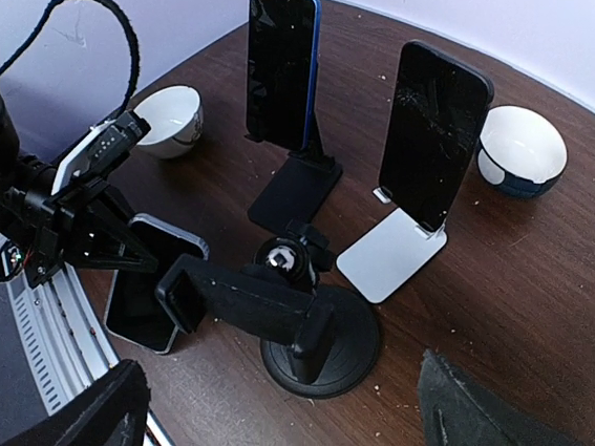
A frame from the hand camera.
Projected onto the approach axis, the distance from the fingertips to the phone @ [284, 18] comes to 249 mm.
The TCP must translate sideways to align with the black stand @ [300, 186], by 25 mm to the right.
The gap from the gripper tips to the white-and-blue bowl @ [522, 152] is around 414 mm.
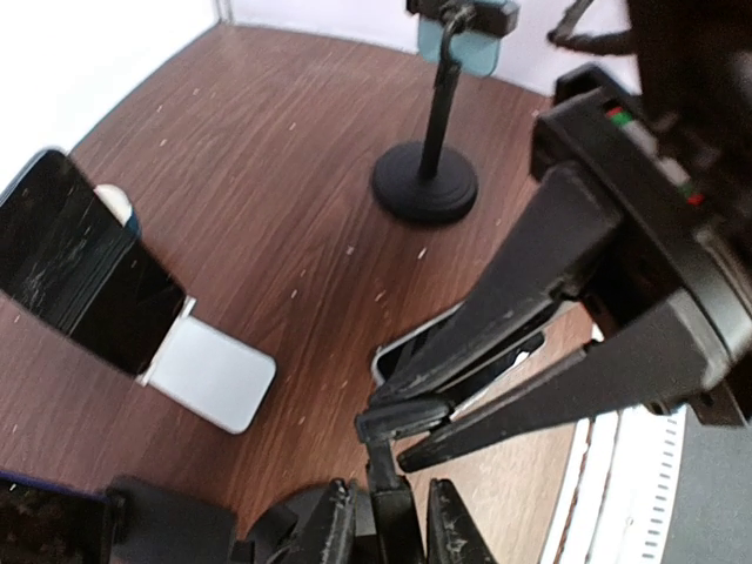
Projected onto the approach axis, the distance from the fingertips to the white stand @ [217, 376] comes to 180 mm.
The TCP must translate sideways to align with the white stand @ [217, 376], by 140 mm to the left.
The gap from the gripper tips to the black stand @ [424, 182] is around 347 mm.
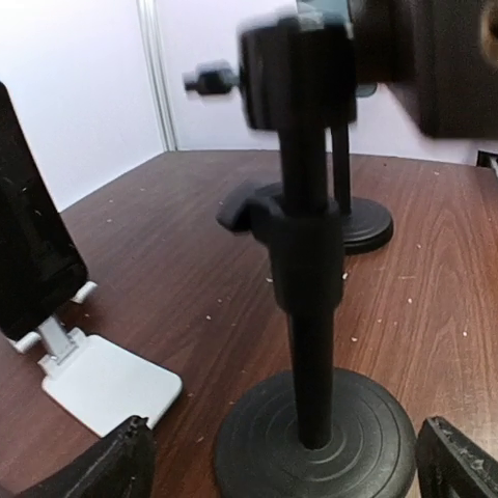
Projected onto the approach axis, the distance from the fingertips to the dark phone comes to 83 mm.
The TCP must translate sideways to align with the black stand @ [366, 218], by 87 mm to the right.
The gap from the gripper tips to the white stand @ [97, 379] is around 194 mm.
